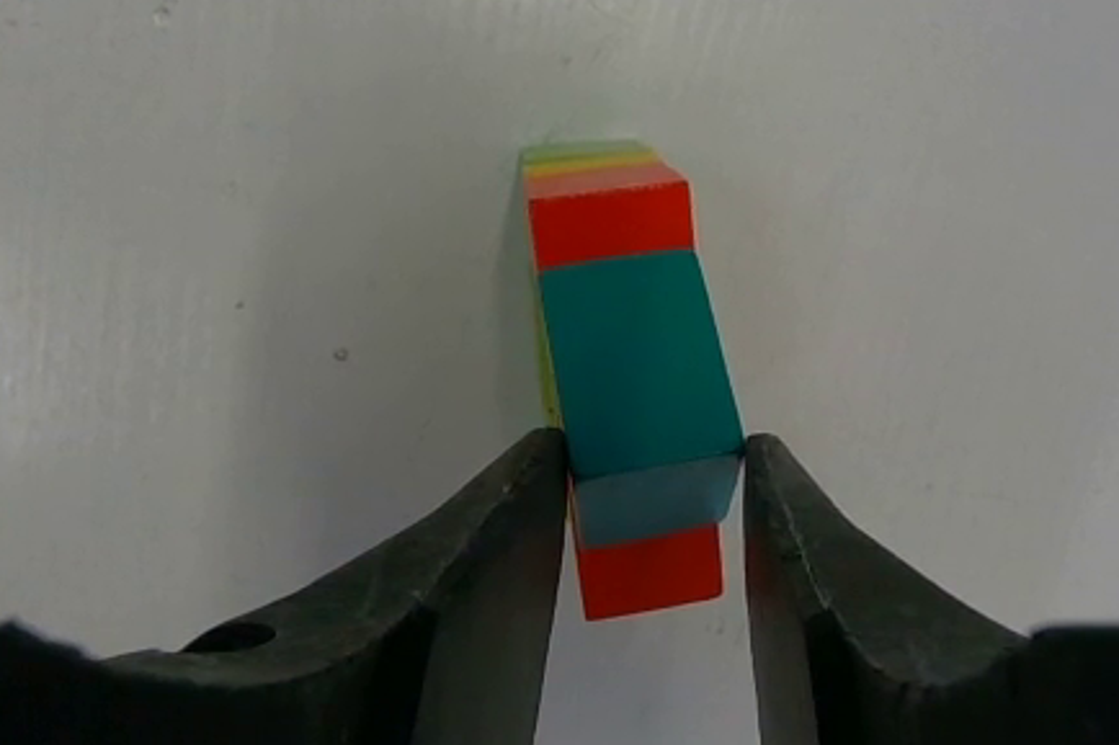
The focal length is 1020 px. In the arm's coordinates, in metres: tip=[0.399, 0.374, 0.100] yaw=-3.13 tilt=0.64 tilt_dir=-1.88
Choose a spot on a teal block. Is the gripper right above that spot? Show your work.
Teal block: at (648, 398)
Where the gripper would land: (651, 455)
Offset right in the picture: about 0.001 m
Offset up in the picture: about 0.007 m
Picture right, in the arm's axes = (cos(yaw), sin(yaw)) = (cos(-3.13), sin(-3.13)) = (-1.000, -0.012)
Picture up, in the arm's axes = (-sin(yaw), cos(yaw)) = (0.012, -1.000)
Move = offset right * picture right + offset up * picture up = 0.001 * (-1.000, -0.012) + 0.007 * (0.012, -1.000) = (-0.001, -0.007) m
Target = tip + move = (0.399, 0.374) + (-0.001, -0.007) = (0.398, 0.367) m
Distance to move = sqrt((-0.001)^2 + (-0.007)^2) = 0.007 m
Lined up (within 0.02 m)? 0.007 < 0.02, so yes
